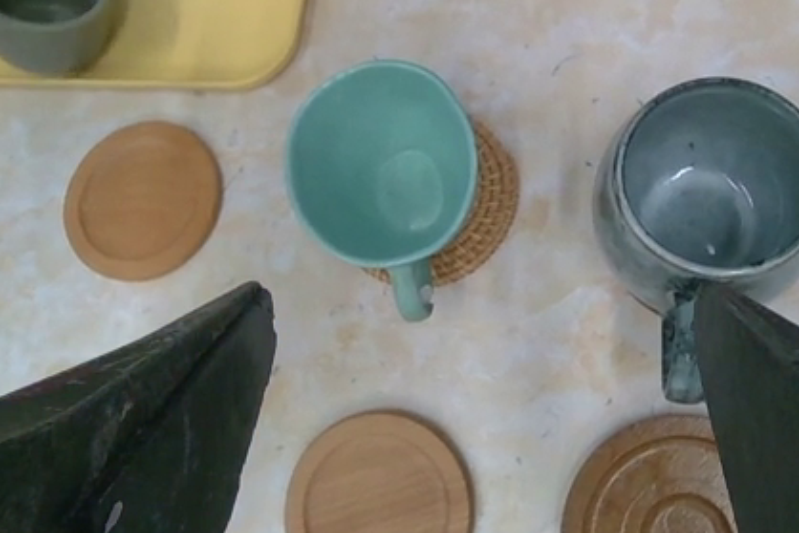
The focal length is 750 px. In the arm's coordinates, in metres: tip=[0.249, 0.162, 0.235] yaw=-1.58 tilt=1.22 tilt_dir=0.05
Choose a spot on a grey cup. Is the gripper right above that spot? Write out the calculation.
Grey cup: pixel (43, 2)
Where the gripper would land: (558, 399)
Gap right in the picture ≈ -0.289 m
Gap up in the picture ≈ 0.219 m
Picture right, in the arm's axes = (cos(yaw), sin(yaw)) = (cos(-1.58), sin(-1.58)) = (-0.009, -1.000)
Picture up, in the arm's axes = (-sin(yaw), cos(yaw)) = (1.000, -0.009)
Move = gap right * picture right + gap up * picture up = -0.289 * (-0.009, -1.000) + 0.219 * (1.000, -0.009) = (0.222, 0.287) m
Target = tip + move = (0.249, 0.162) + (0.222, 0.287) = (0.471, 0.449) m
Distance to move = sqrt(0.222^2 + 0.287^2) = 0.363 m
Lined up (within 0.02 m)? 0.363 >= 0.02, so no
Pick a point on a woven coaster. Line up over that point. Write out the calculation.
Woven coaster: pixel (494, 213)
Where the gripper would land: (558, 399)
Gap right in the picture ≈ -0.030 m
Gap up in the picture ≈ 0.091 m
Picture right, in the arm's axes = (cos(yaw), sin(yaw)) = (cos(-1.58), sin(-1.58)) = (-0.009, -1.000)
Picture up, in the arm's axes = (-sin(yaw), cos(yaw)) = (1.000, -0.009)
Move = gap right * picture right + gap up * picture up = -0.030 * (-0.009, -1.000) + 0.091 * (1.000, -0.009) = (0.091, 0.029) m
Target = tip + move = (0.249, 0.162) + (0.091, 0.029) = (0.340, 0.191) m
Distance to move = sqrt(0.091^2 + 0.029^2) = 0.096 m
Lined up already (within 0.02 m)? 0.096 >= 0.02, so no
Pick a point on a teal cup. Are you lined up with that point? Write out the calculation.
Teal cup: pixel (383, 161)
Where the gripper would land: (558, 399)
Gap right in the picture ≈ -0.085 m
Gap up in the picture ≈ 0.116 m
Picture right, in the arm's axes = (cos(yaw), sin(yaw)) = (cos(-1.58), sin(-1.58)) = (-0.009, -1.000)
Picture up, in the arm's axes = (-sin(yaw), cos(yaw)) = (1.000, -0.009)
Move = gap right * picture right + gap up * picture up = -0.085 * (-0.009, -1.000) + 0.116 * (1.000, -0.009) = (0.117, 0.084) m
Target = tip + move = (0.249, 0.162) + (0.117, 0.084) = (0.366, 0.246) m
Distance to move = sqrt(0.117^2 + 0.084^2) = 0.144 m
Lined up (within 0.02 m)? 0.144 >= 0.02, so no
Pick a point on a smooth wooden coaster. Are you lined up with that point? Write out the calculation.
Smooth wooden coaster: pixel (379, 491)
Where the gripper would land: (558, 399)
Gap right in the picture ≈ -0.084 m
Gap up in the picture ≈ -0.042 m
Picture right, in the arm's axes = (cos(yaw), sin(yaw)) = (cos(-1.58), sin(-1.58)) = (-0.009, -1.000)
Picture up, in the arm's axes = (-sin(yaw), cos(yaw)) = (1.000, -0.009)
Move = gap right * picture right + gap up * picture up = -0.084 * (-0.009, -1.000) + (-0.042) * (1.000, -0.009) = (-0.041, 0.084) m
Target = tip + move = (0.249, 0.162) + (-0.041, 0.084) = (0.208, 0.246) m
Distance to move = sqrt((-0.041)^2 + 0.084^2) = 0.093 m
Lined up (within 0.02 m)? 0.093 >= 0.02, so no
